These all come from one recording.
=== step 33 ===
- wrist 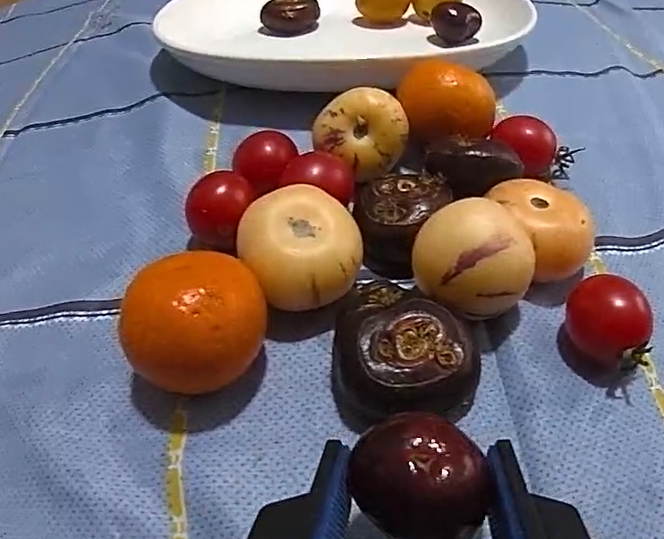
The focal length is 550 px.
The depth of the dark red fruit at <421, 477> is 0.099 m.
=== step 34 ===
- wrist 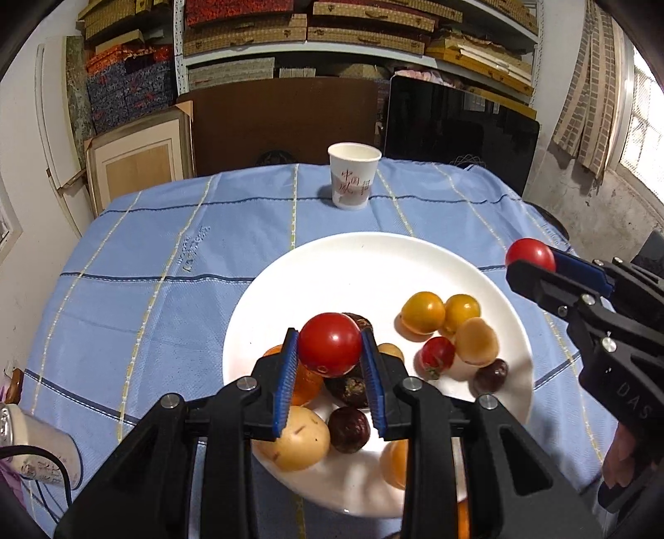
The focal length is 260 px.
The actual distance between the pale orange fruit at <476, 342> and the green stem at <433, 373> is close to 0.042 m.
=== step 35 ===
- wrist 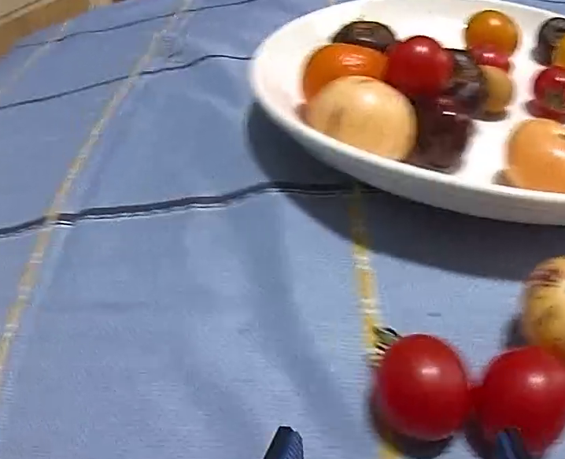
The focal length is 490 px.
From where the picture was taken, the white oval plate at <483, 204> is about 0.158 m away.
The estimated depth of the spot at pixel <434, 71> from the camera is 0.201 m.
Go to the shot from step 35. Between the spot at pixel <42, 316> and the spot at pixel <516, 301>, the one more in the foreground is the spot at pixel <516, 301>.
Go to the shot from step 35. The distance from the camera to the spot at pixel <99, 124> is 0.306 m.
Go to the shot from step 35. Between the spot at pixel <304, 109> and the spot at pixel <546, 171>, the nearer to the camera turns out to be the spot at pixel <546, 171>.
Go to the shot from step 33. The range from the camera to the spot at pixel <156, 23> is 0.324 m.
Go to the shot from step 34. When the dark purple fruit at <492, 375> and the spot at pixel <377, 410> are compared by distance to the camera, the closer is the spot at pixel <377, 410>.
